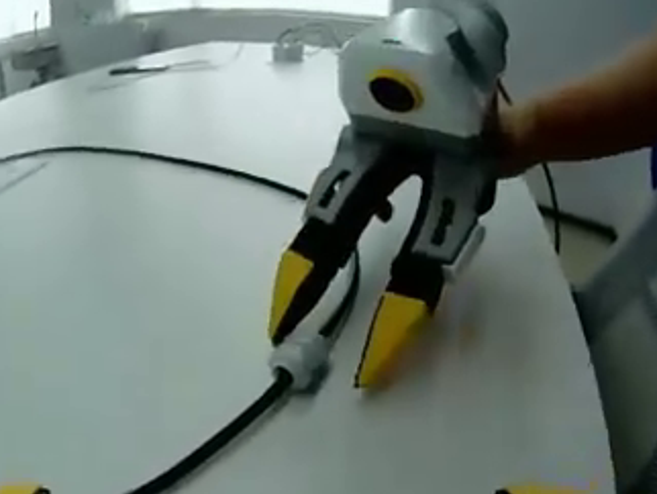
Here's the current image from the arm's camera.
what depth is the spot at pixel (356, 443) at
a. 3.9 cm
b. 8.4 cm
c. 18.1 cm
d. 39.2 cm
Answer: c. 18.1 cm
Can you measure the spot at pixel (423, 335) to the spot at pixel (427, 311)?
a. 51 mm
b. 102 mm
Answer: a. 51 mm
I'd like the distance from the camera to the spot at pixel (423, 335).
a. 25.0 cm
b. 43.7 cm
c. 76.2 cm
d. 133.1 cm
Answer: a. 25.0 cm
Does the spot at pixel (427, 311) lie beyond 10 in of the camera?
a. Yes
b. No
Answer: b. No
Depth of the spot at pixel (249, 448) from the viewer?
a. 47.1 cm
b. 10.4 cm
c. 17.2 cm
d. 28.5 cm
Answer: c. 17.2 cm
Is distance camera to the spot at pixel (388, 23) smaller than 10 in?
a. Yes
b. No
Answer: a. Yes
